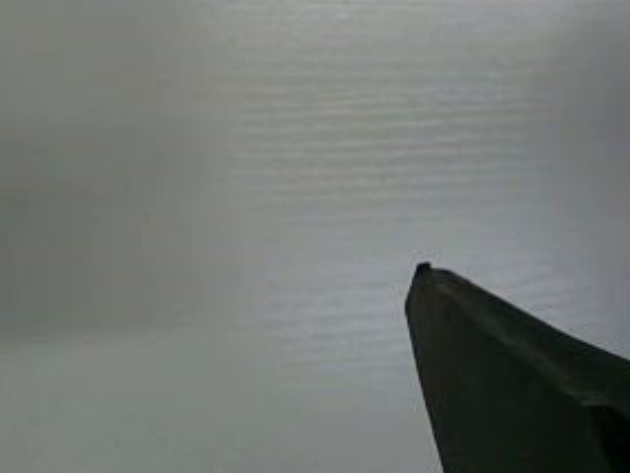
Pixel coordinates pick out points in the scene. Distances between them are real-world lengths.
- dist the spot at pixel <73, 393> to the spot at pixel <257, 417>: 2.3 inches
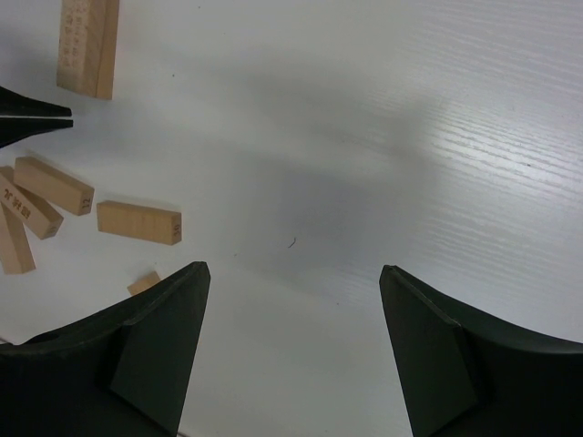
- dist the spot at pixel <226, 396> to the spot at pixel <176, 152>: 8.7 inches
